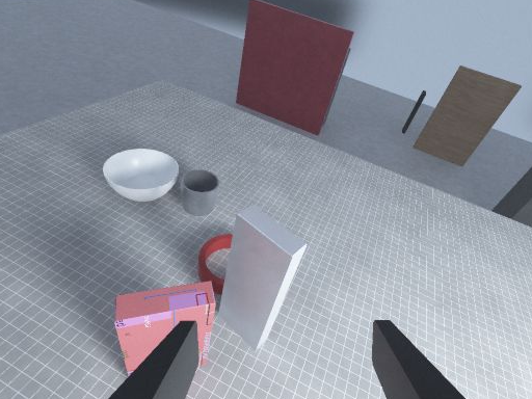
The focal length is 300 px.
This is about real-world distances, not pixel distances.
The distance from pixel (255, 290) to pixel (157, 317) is 0.097 meters.
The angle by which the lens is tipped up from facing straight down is 51 degrees.
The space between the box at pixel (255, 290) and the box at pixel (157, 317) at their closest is 0.037 meters.
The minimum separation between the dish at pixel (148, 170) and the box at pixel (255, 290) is 0.211 meters.
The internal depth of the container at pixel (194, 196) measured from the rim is 0.051 meters.
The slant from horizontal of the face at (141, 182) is 0 degrees.
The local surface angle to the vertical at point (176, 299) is 90 degrees.
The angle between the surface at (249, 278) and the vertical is 0 degrees.
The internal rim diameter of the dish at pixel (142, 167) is 0.113 meters.
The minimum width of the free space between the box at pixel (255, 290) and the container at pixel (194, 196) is 0.167 meters.
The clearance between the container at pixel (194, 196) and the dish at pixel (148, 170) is 0.012 meters.
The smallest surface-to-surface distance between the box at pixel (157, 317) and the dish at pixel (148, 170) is 0.235 meters.
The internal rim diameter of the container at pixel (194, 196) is 0.056 meters.
